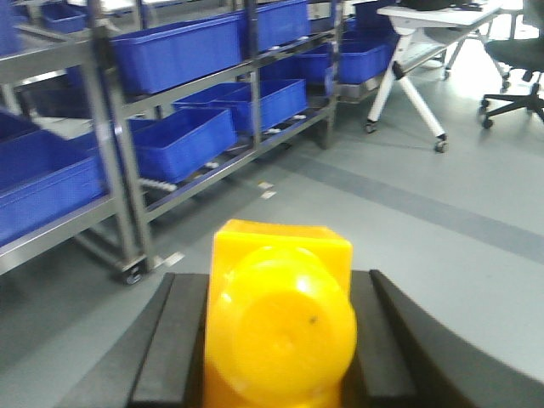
Seen from the camera, of the surface at [97, 154] and the surface at [404, 47] the further one is the surface at [404, 47].
The camera sees the surface at [237, 156] at a depth of 6 feet.
In this image, the depth of the surface at [226, 185] is roughly 7 feet.
The depth of the surface at [90, 300] is 5 feet.
Seen from the camera, the surface at [43, 291] lies at a depth of 5 feet.
Straight-line distance, the surface at [43, 291] to the surface at [237, 156]: 3 feet.
The distance of the surface at [97, 154] from the surface at [327, 332] is about 4 feet.
